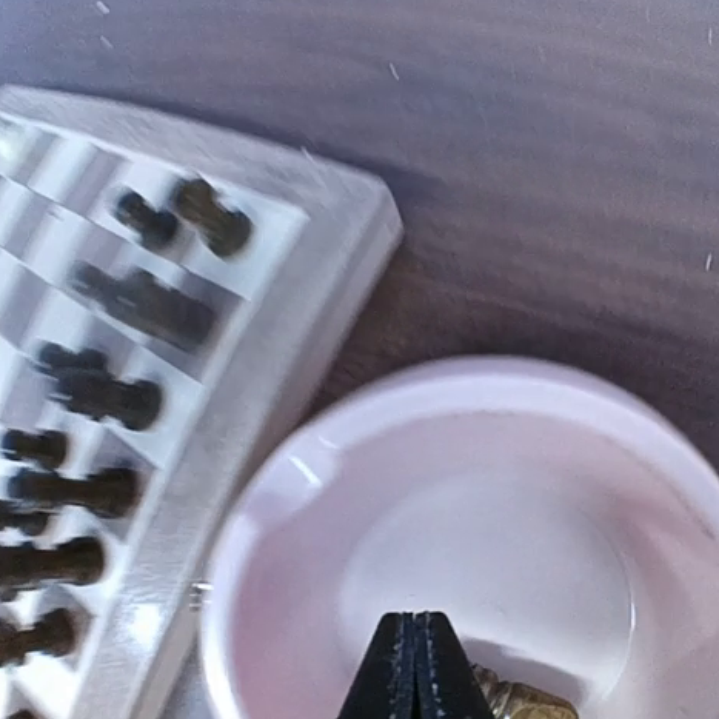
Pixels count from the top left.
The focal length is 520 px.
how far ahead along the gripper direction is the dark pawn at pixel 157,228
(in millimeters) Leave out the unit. 103
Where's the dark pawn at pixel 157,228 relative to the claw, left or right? left
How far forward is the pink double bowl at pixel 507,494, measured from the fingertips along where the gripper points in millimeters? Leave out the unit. 61
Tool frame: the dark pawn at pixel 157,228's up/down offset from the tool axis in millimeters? up by 62
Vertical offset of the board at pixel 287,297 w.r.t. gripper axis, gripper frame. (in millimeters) up by 40
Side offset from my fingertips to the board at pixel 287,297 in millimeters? left by 39
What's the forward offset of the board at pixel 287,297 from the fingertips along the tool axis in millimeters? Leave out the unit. 89
